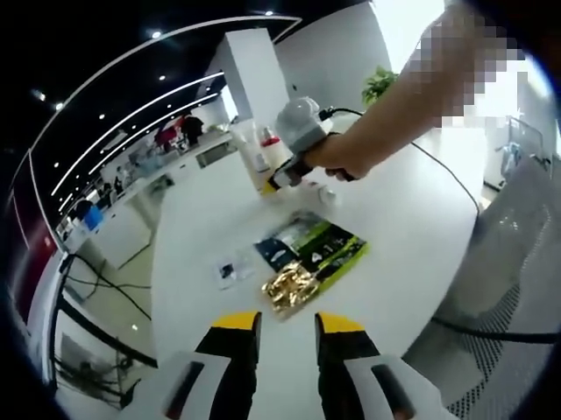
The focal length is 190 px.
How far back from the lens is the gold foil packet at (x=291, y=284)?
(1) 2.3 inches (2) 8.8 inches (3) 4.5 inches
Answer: 2
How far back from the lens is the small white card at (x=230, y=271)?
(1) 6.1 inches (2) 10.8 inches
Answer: 2
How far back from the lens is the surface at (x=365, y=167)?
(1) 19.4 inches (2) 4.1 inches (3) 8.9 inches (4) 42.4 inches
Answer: 3
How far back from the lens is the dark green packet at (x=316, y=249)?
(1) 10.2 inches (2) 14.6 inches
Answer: 1
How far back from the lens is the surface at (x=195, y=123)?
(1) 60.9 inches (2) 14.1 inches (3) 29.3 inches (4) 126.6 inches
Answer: 4
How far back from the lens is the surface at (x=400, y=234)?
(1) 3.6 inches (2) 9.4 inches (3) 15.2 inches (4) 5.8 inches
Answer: 2
